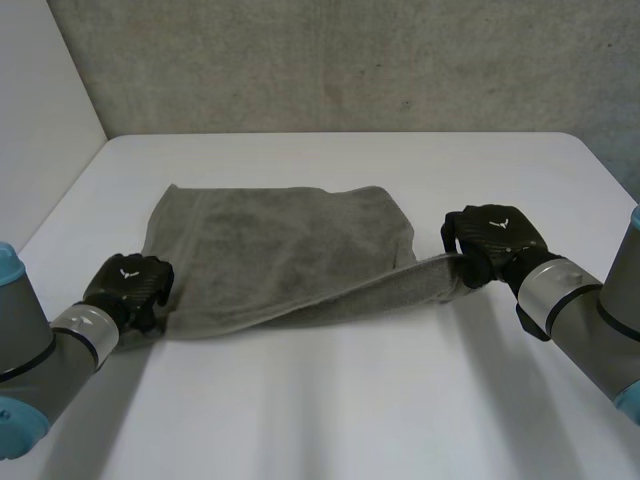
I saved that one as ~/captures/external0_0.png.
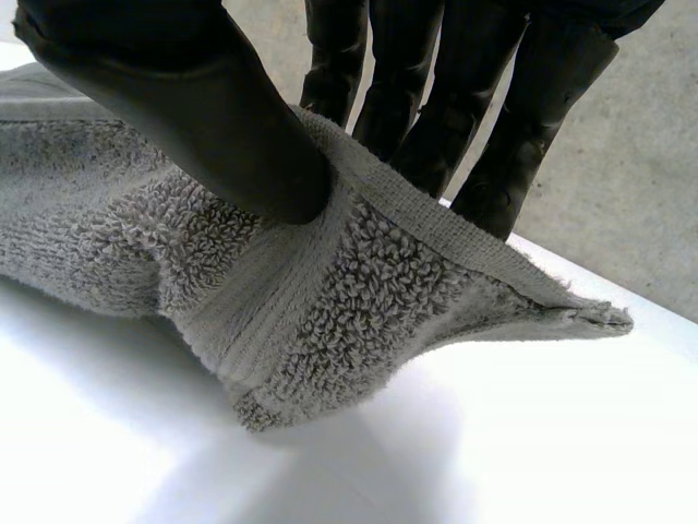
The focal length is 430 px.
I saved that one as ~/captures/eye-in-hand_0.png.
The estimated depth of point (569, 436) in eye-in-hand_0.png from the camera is 29.7 cm.
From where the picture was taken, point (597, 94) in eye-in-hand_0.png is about 55.2 cm away.
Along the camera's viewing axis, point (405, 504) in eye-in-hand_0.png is 22.2 cm out.
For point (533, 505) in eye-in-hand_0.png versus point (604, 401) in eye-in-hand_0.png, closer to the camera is point (533, 505) in eye-in-hand_0.png.
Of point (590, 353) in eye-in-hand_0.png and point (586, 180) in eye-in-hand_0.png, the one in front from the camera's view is point (590, 353) in eye-in-hand_0.png.
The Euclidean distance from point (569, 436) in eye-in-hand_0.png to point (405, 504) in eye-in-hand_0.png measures 14.6 cm.
